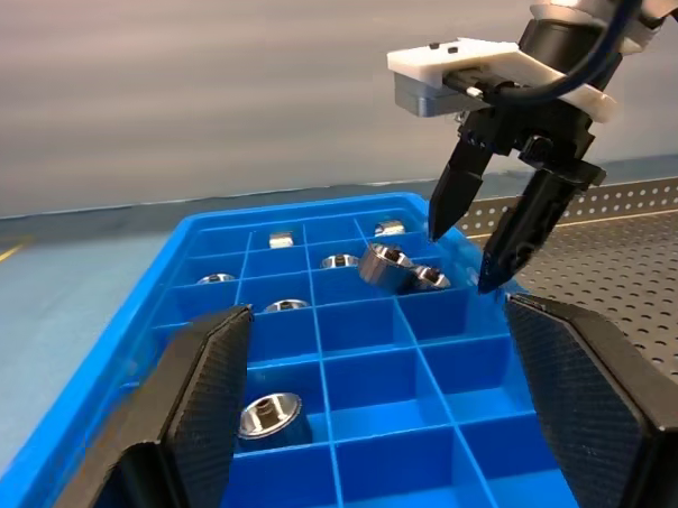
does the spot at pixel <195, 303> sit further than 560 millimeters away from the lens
No.
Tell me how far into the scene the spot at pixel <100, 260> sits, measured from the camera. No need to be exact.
494 millimeters.
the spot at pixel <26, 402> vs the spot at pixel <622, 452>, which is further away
The spot at pixel <26, 402>.
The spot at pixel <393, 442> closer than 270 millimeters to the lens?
Yes.
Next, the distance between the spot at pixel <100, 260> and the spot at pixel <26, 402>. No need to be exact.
241 millimeters.
